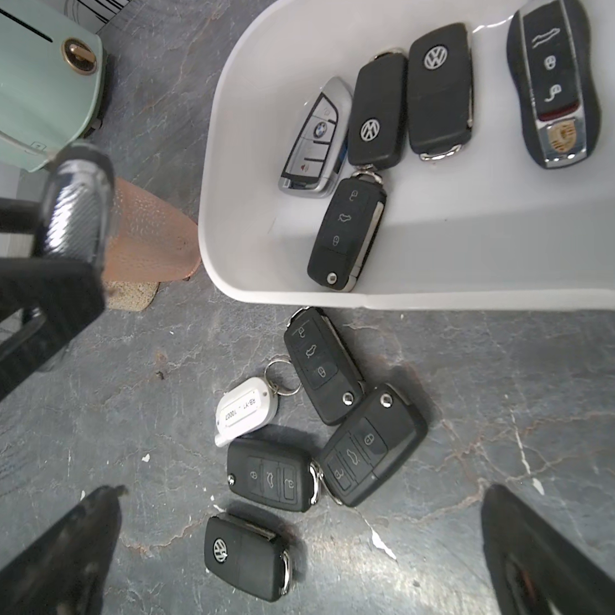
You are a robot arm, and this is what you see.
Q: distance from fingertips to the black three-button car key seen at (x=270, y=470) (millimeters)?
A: approximately 145 mm
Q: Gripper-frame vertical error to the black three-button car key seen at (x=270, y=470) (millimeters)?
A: down 110 mm
